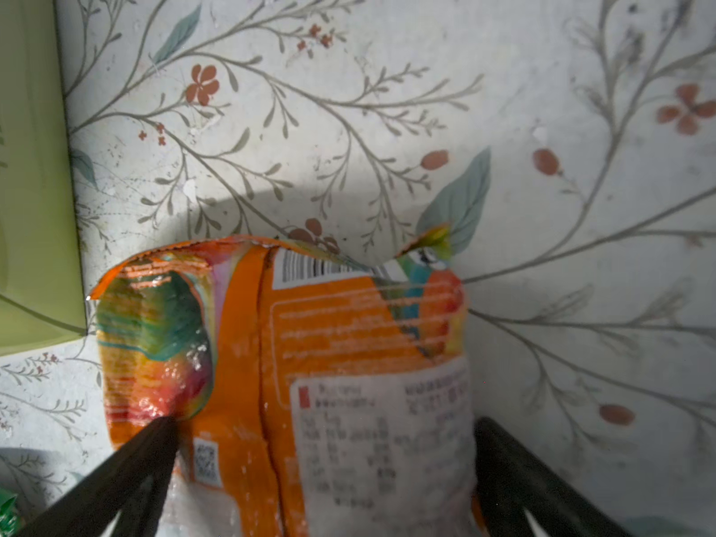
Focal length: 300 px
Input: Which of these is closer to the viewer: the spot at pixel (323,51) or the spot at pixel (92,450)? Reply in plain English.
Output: The spot at pixel (323,51), by the look of it.
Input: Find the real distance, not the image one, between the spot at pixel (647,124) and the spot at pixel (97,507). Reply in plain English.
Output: Best guess: 16.0 centimetres.
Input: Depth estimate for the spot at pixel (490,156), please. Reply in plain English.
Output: Estimated at 9.8 centimetres.
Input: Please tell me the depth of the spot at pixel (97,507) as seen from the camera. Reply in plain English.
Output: The camera is 5.9 centimetres from the spot at pixel (97,507).
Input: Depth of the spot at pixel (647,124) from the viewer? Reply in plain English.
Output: About 9.1 centimetres from the camera.
